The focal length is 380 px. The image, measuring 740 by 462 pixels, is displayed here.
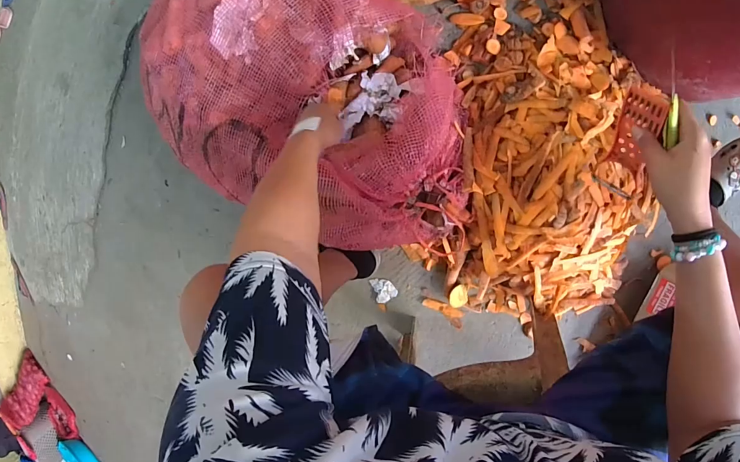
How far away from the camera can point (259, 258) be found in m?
0.281

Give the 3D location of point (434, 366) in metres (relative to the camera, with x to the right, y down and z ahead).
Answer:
(0.130, 0.293, 0.778)

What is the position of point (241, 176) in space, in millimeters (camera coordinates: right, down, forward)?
(-220, -88, 619)

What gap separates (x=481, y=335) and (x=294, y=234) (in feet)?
1.790

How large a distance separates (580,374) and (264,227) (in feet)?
1.212

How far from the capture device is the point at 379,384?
379 mm

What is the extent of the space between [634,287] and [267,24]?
83.2 centimetres

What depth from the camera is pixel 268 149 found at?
564mm

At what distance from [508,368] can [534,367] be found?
0.128 feet

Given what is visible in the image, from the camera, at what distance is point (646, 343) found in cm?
30.3

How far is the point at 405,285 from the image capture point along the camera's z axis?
30.42 inches

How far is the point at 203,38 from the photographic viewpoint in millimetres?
501

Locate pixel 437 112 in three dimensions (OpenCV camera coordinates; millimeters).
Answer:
(99, -178, 549)

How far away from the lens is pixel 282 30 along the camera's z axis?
506mm

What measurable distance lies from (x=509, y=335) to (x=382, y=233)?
34.3cm

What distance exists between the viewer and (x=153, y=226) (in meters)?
0.954

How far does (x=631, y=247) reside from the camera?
62.7 centimetres
